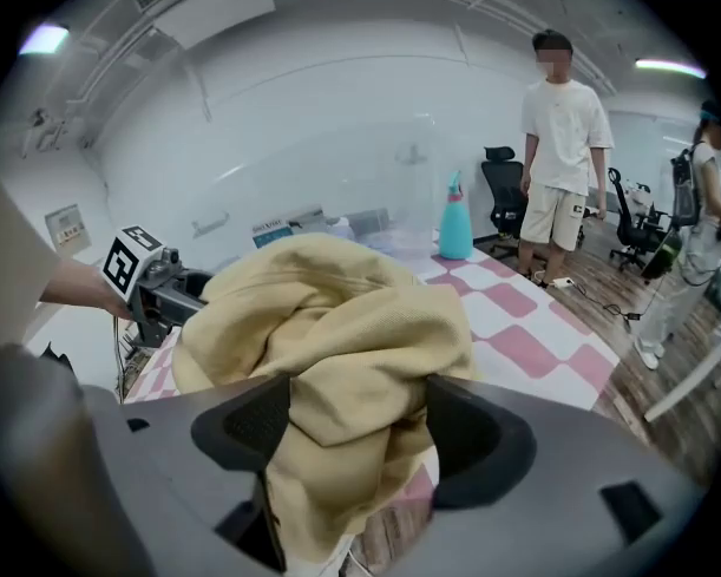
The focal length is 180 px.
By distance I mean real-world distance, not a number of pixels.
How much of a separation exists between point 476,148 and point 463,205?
6.334 feet

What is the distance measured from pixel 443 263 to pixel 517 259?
1.748m

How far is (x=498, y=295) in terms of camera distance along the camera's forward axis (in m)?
0.275

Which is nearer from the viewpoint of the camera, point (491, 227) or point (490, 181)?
point (490, 181)

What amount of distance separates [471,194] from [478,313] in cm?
204.6

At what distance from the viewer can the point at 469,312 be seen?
0.263m

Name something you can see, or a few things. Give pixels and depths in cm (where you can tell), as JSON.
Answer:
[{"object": "yellow cloth", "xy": [334, 326]}, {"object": "teal spray bottle", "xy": [456, 231], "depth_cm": 36.6}]

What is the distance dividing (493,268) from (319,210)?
0.380 m

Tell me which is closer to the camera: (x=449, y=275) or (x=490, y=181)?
(x=449, y=275)

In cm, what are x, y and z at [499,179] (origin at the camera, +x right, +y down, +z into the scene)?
(133.0, -103.1, 129.8)

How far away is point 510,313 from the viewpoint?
23.8 cm

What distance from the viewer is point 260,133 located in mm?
1108

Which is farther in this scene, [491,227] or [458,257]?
[491,227]

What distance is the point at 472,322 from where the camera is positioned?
0.245 meters

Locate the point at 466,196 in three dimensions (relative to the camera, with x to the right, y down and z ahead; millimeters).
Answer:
(1163, -1004, 1666)

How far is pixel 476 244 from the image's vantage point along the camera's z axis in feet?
6.187

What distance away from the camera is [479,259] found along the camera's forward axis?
37.8 cm

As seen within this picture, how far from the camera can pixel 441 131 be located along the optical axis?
130.0cm
